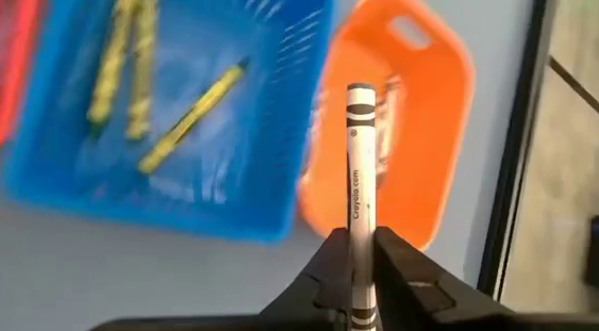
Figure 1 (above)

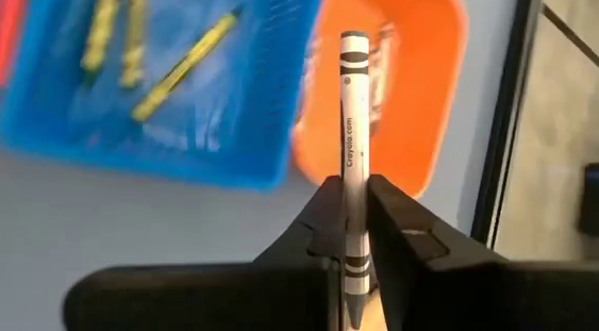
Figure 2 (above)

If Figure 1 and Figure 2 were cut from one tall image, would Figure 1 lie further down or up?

up

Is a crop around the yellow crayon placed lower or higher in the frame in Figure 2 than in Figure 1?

higher

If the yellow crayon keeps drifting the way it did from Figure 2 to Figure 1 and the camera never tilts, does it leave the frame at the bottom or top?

bottom

